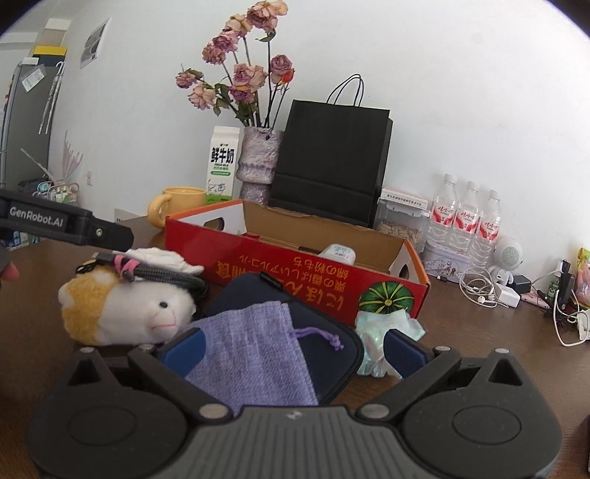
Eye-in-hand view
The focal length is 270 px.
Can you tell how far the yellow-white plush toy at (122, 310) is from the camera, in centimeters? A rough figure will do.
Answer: Approximately 18 centimeters.
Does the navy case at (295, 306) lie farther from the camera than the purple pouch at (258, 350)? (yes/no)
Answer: Yes
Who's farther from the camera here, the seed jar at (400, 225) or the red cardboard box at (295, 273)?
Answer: My answer is the seed jar.
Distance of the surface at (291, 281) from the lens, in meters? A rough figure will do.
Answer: About 0.30 meters from the camera.
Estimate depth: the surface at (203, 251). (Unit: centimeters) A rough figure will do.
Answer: Its depth is about 33 centimeters.
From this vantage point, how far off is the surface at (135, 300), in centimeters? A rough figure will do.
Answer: That's 19 centimeters.
